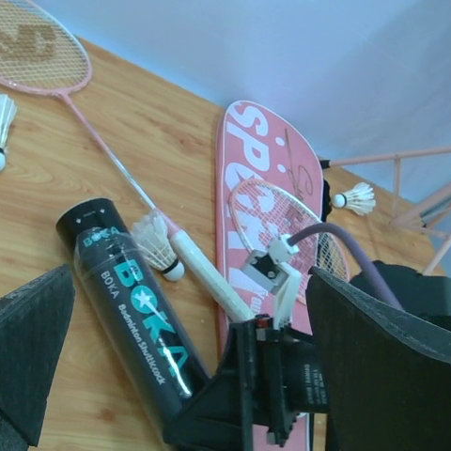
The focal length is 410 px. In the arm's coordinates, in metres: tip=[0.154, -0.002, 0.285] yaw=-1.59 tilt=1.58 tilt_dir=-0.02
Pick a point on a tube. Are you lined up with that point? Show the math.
Tube: pixel (154, 348)
Going straight down, the gripper lands at: (26, 434)
Gap right in the picture ≈ 0.080 m
Gap up in the picture ≈ 0.067 m
Picture right, in the arm's axes = (cos(yaw), sin(yaw)) = (cos(-1.59), sin(-1.59)) = (-0.019, -1.000)
Picture up, in the arm's axes = (-sin(yaw), cos(yaw)) = (1.000, -0.019)
Move = gap right × picture right + gap up × picture up = 0.080 × (-0.019, -1.000) + 0.067 × (1.000, -0.019) = (0.065, -0.081) m
New position = tip + move = (0.154, -0.002) + (0.065, -0.081) = (0.219, -0.083) m
Length of the move = √(0.065² + (-0.081)²) = 0.104 m
Lined up (within 0.02 m)? 0.104 ≥ 0.02, so no
